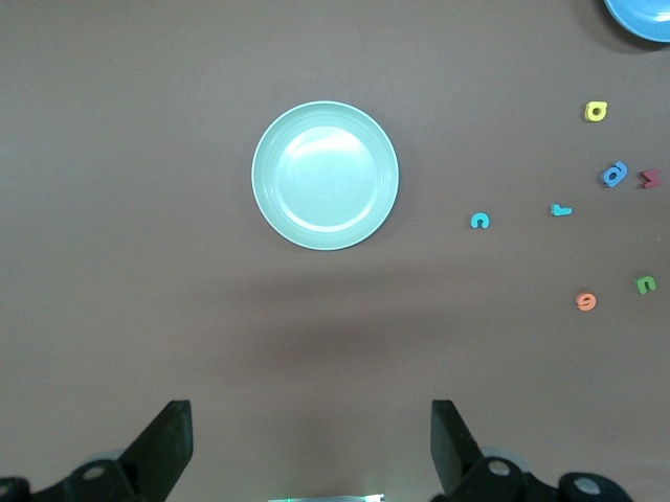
Would you say the point at 543,73 sits under 680 millimeters away from the camera?
yep
For this image, determine the depth of the green plate seen at 324,175.
562 millimeters
How far is it from the green plate seen at 324,175 over to the point at 543,73?
325 millimeters
how far away is the point at 618,129 from the point at 270,117
478 millimeters
Which sits in front relative to the camera, the point at 298,48 or the point at 84,368?
the point at 298,48
Estimate how far from the lens the point at 618,129 is.
553 millimeters
Checking: how far is the point at 461,93 from the point at 291,354?
444 millimeters
